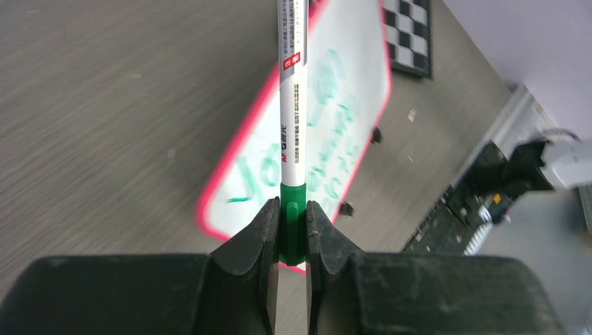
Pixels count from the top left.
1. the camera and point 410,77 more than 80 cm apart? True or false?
false
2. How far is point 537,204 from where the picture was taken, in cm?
67.9 cm
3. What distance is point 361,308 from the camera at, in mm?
34 mm
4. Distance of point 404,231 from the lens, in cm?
54.5 cm
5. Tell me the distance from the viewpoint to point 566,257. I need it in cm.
68.3 cm
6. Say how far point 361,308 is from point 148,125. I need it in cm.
45.1 cm
